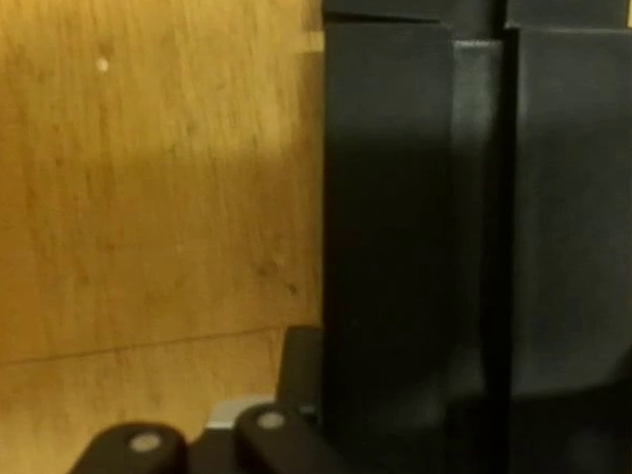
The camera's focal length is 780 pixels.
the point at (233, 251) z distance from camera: 7.0 in
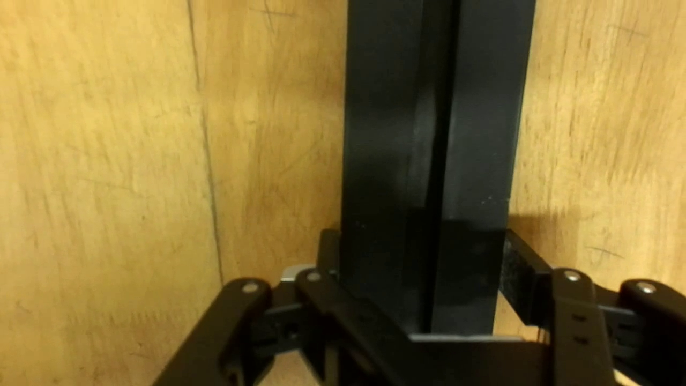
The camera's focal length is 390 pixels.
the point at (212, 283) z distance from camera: 6.8 in
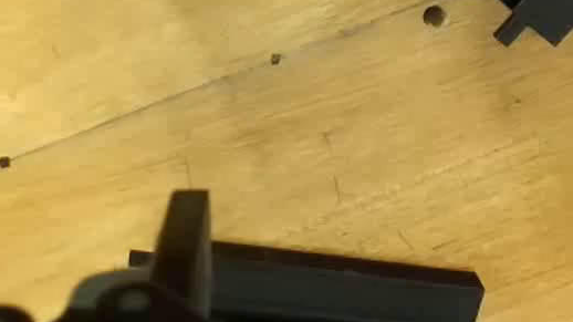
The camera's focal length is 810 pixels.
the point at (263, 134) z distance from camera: 14.1 in
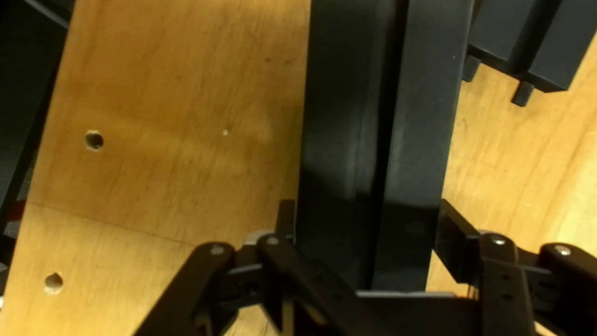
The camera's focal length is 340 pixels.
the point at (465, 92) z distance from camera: 7.6 in
